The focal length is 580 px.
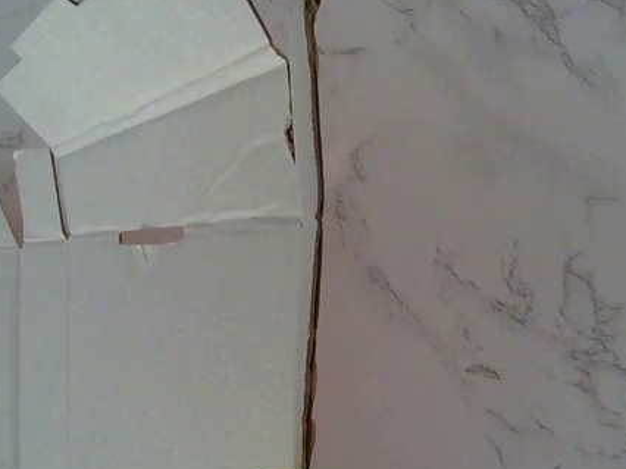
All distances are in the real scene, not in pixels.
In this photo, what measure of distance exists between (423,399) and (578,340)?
0.07 metres

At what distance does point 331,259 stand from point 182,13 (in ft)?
0.48

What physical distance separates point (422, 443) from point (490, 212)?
101mm

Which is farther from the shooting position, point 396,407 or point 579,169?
point 579,169

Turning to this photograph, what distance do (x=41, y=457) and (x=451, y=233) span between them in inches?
7.25

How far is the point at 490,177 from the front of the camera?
25.3cm

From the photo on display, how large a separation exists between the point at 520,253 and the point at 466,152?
0.161 feet

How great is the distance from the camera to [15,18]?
263 mm

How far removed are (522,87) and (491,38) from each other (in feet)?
0.09

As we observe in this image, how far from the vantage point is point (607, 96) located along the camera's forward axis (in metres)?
0.26

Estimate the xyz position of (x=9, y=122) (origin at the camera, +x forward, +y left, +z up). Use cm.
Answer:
(25.4, 13.3, 4.9)

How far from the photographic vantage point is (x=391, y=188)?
251mm

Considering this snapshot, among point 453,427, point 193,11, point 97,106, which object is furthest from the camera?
point 453,427

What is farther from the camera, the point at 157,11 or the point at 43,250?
the point at 43,250

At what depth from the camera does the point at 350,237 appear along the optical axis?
24.6 cm

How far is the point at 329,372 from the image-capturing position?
9.24 inches

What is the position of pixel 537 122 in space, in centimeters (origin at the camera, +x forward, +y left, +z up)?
(25.8, -9.7, 4.8)

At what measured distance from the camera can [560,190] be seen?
0.827 ft

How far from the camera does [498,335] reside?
0.24m

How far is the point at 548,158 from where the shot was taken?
255 millimetres

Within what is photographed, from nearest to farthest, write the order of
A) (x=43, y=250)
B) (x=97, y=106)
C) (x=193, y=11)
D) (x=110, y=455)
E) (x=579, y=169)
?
(x=193, y=11), (x=97, y=106), (x=110, y=455), (x=43, y=250), (x=579, y=169)

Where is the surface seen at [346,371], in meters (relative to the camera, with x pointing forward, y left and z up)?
(0.235, -0.014, -0.056)

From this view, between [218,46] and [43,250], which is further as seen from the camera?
[43,250]
